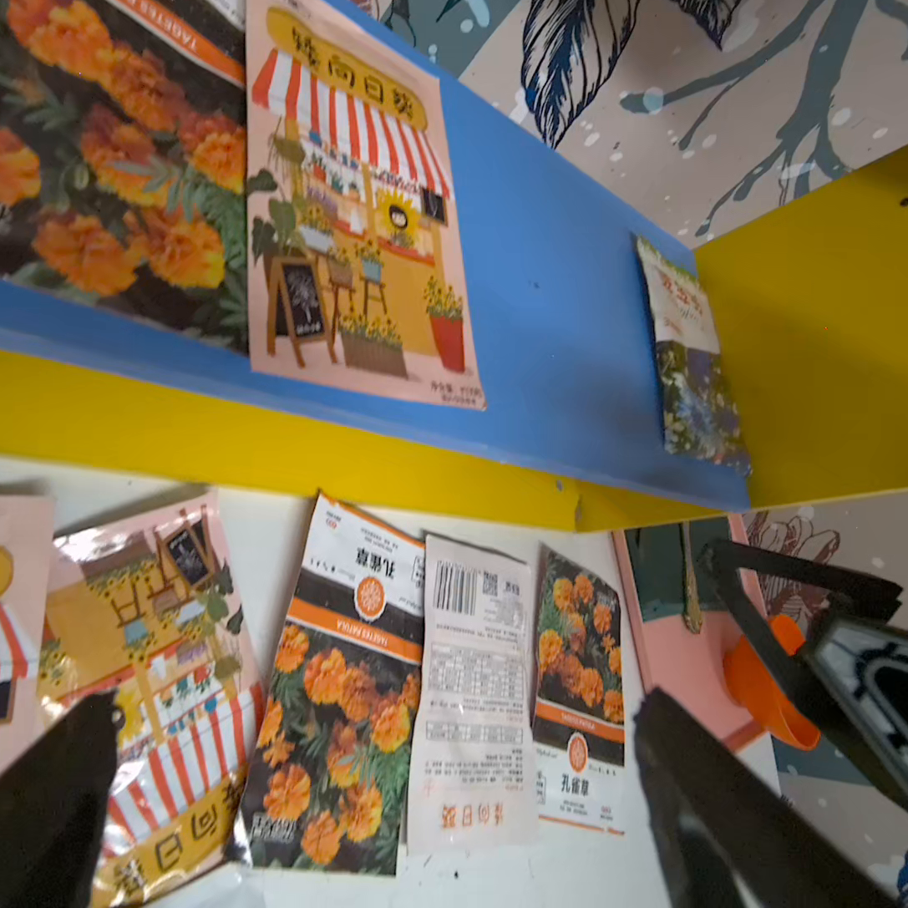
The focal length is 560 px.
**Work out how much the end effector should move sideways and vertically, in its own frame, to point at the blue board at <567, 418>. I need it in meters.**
0.096 m right; 0.051 m down

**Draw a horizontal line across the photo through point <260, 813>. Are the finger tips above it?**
yes

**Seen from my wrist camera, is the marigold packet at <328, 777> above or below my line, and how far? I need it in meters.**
0.222 m down

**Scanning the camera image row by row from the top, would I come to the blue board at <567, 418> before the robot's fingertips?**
yes

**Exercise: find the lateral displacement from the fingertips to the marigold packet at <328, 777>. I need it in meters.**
0.026 m left

